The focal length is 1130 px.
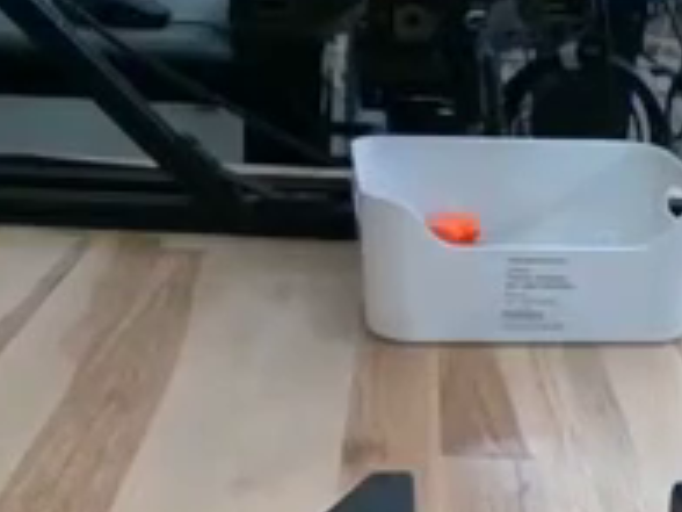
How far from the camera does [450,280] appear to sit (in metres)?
0.59

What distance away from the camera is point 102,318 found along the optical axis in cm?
62.9

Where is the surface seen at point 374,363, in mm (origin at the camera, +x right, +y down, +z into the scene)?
(18, 56, 581)

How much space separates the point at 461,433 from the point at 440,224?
0.677 feet

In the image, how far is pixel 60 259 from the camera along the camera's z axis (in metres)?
0.72

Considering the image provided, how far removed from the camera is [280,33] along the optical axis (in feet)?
1.91

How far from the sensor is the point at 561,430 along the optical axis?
51.7cm

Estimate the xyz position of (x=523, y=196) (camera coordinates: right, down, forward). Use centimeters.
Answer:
(11.7, -3.7, 71.2)

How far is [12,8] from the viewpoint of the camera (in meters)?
0.73

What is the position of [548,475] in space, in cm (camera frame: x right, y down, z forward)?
(8.9, 9.4, 47.5)

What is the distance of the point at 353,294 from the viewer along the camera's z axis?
0.67 meters

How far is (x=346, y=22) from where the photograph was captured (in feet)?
1.81

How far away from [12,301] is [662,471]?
37.0cm

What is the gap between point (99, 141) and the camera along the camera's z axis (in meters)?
1.00

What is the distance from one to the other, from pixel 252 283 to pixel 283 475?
22.9 centimetres
